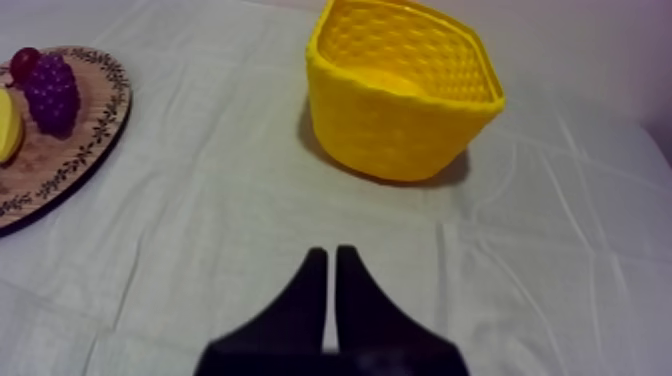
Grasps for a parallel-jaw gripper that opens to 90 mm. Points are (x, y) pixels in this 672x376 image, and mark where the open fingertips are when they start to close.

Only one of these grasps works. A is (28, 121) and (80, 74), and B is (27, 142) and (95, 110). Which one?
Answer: A

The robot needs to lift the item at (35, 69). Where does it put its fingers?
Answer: [[20, 113], [86, 85]]

